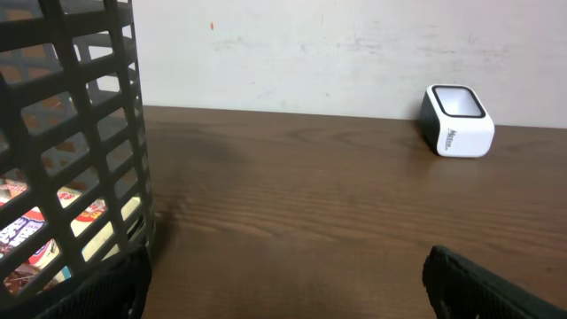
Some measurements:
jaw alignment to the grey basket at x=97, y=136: 11 centimetres left, 1 centimetre up
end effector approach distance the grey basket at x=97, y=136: 9 centimetres
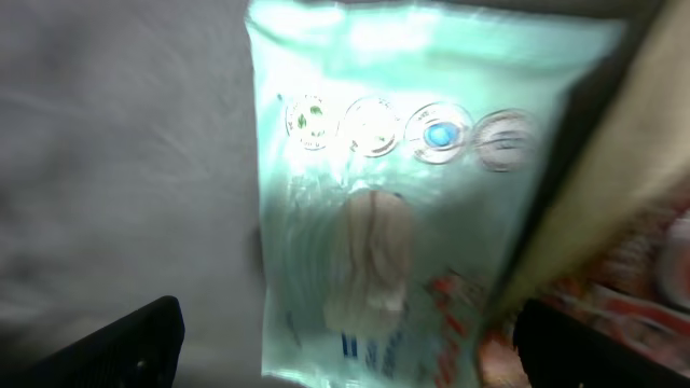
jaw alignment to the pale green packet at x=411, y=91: 2 centimetres right, 6 centimetres up
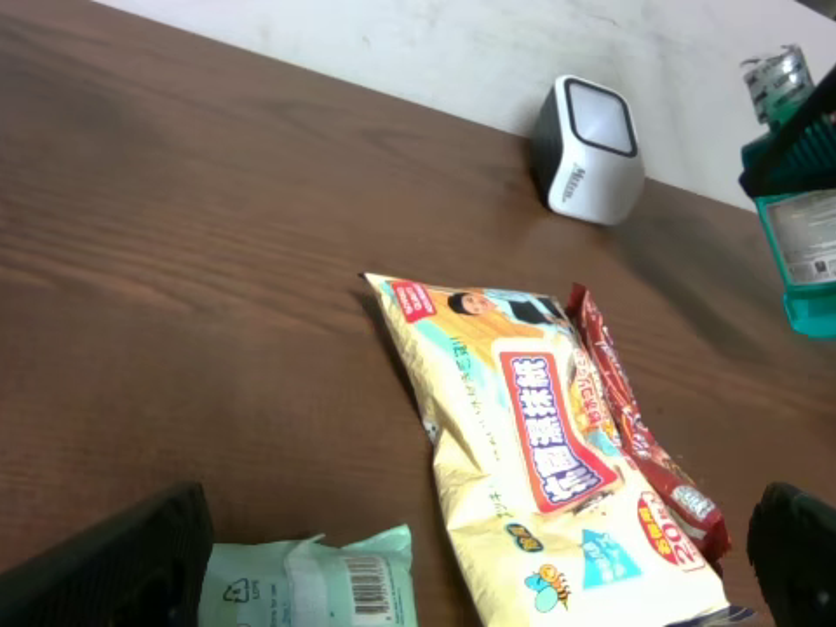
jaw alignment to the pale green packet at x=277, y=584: 7 centimetres left, 9 centimetres down
